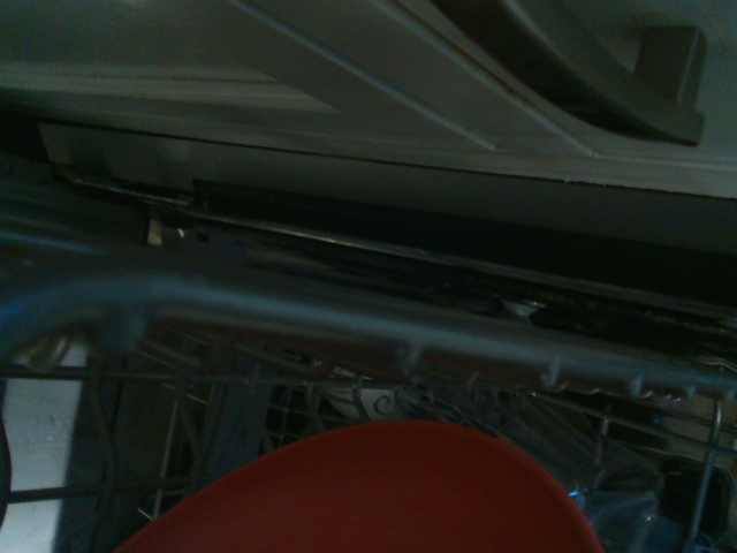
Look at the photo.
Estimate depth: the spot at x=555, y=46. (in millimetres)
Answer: Somewhere near 97 mm.
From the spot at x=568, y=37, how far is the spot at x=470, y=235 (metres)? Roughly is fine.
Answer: Looks like 0.33 m.
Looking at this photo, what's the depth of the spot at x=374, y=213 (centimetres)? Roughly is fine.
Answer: 48 cm, roughly.
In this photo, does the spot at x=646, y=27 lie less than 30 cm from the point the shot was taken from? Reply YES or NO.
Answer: YES.
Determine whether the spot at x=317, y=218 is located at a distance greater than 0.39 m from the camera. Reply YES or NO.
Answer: YES.
